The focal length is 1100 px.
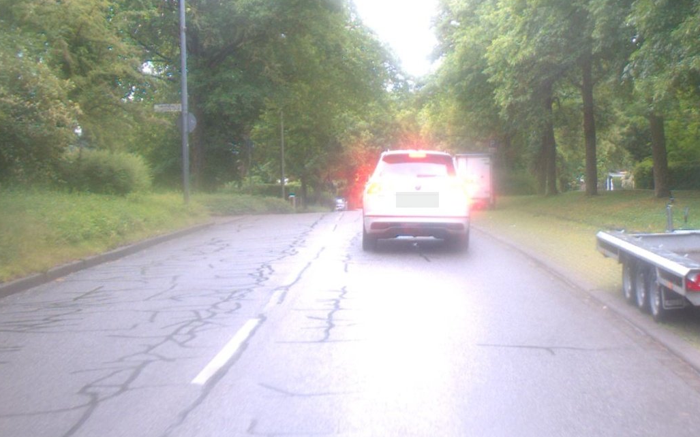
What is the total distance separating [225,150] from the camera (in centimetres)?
5314

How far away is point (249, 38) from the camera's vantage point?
152 ft

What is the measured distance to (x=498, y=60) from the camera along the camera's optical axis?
1098 inches

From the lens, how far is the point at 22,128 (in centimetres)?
2279

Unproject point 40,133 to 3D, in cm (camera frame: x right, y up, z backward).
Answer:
(-629, 168, -2318)

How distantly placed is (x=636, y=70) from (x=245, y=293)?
40.0 ft

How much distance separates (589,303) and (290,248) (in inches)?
359

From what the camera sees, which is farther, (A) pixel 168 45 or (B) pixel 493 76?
(A) pixel 168 45

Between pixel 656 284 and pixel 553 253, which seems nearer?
pixel 656 284

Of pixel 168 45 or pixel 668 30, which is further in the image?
pixel 168 45

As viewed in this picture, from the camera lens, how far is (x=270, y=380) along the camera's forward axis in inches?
303

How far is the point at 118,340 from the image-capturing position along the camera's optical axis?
984cm

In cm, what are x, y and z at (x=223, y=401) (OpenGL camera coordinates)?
(-79, -110, -715)

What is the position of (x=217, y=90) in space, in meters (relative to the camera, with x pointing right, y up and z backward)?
(-5.54, 5.15, -46.70)

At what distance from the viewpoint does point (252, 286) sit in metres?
13.5

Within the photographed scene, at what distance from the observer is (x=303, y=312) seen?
1107 cm

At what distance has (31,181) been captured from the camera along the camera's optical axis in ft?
75.9

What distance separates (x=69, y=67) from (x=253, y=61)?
20.4 meters

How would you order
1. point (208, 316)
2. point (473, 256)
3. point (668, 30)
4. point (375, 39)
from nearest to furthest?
point (208, 316)
point (473, 256)
point (668, 30)
point (375, 39)

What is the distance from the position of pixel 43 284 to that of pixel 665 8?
498 inches

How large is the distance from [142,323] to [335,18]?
38634mm

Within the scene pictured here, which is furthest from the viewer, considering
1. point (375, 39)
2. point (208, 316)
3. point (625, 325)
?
point (375, 39)

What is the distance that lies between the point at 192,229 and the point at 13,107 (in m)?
6.54
